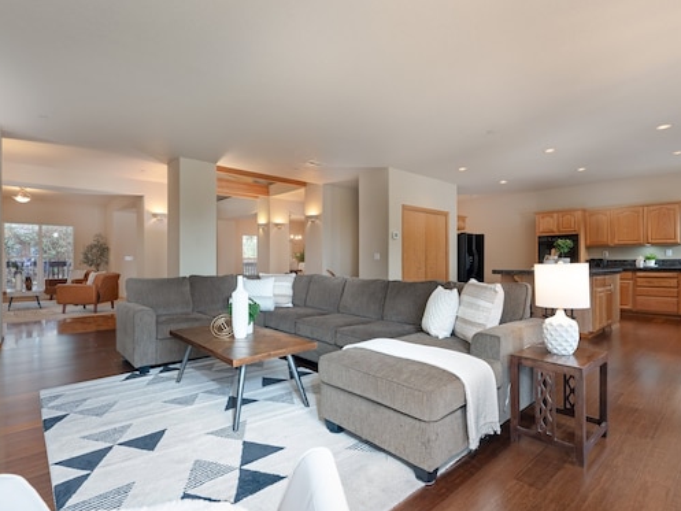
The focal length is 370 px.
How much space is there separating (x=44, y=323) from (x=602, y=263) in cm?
1021

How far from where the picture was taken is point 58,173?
6.53 m

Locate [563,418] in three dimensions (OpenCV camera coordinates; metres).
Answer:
(1.41, 1.04, 2.43)

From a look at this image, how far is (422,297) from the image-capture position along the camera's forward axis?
3412 millimetres

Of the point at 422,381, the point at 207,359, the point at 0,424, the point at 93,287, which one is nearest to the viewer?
the point at 422,381

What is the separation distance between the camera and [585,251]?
8.19 m

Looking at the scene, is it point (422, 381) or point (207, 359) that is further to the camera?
point (207, 359)

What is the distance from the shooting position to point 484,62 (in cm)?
311

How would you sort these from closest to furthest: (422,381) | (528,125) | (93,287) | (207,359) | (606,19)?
1. (422,381)
2. (606,19)
3. (207,359)
4. (528,125)
5. (93,287)

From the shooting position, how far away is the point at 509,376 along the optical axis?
7.38ft

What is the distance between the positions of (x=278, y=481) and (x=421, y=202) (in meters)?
6.13

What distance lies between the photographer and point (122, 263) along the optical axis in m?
9.40

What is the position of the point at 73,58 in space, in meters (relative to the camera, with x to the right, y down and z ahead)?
(-2.08, -1.53, 2.80)

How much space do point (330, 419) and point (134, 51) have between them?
2974mm

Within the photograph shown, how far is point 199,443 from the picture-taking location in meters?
2.00

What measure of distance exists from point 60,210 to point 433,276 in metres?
9.70

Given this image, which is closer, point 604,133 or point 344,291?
point 344,291

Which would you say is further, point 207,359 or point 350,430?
point 207,359

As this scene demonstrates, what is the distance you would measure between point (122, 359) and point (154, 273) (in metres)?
4.75

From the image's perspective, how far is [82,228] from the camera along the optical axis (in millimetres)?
9878

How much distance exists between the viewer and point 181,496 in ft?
5.13

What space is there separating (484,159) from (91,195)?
8.26 meters

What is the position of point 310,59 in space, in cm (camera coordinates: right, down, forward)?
(-25, -154, 297)
